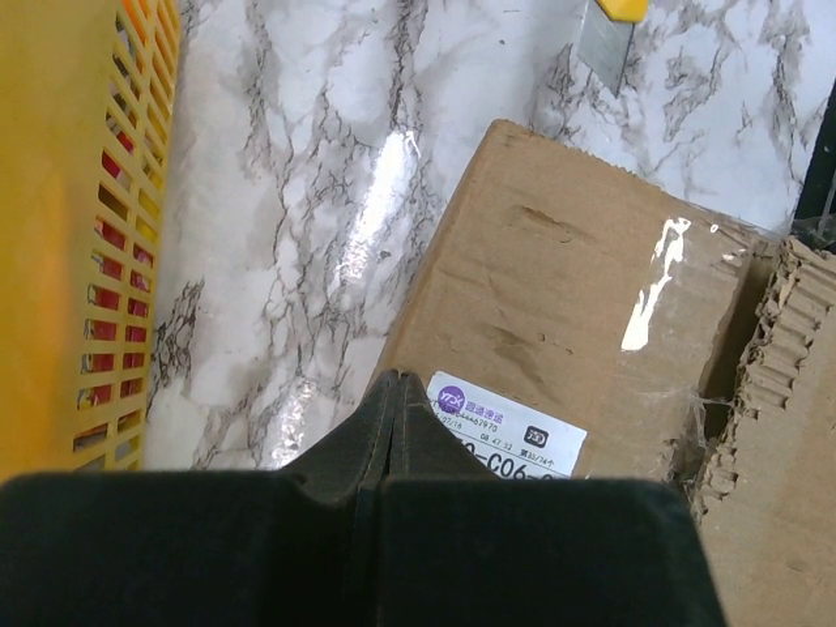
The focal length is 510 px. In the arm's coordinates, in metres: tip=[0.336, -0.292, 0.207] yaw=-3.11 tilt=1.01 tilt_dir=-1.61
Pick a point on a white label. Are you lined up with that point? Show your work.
White label: at (520, 443)
Going straight down, the gripper lands at: (380, 385)
Offset right in the image ≈ 0.036 m
Offset up in the image ≈ -0.018 m
Image right, in the arm's axes = (cos(yaw), sin(yaw)) = (cos(-3.11), sin(-3.11)) = (-1.000, -0.032)
Image up, in the arm's axes = (-sin(yaw), cos(yaw)) = (0.032, -1.000)
Move = offset right * image right + offset up * image up = 0.036 * (-1.000, -0.032) + (-0.018) * (0.032, -1.000) = (-0.037, 0.017) m
New position = tip + move = (0.336, -0.292) + (-0.037, 0.017) = (0.299, -0.275) m
Length of the move = sqrt((-0.037)^2 + 0.017^2) = 0.041 m
Lined up (within 0.02 m)? 0.041 >= 0.02, so no
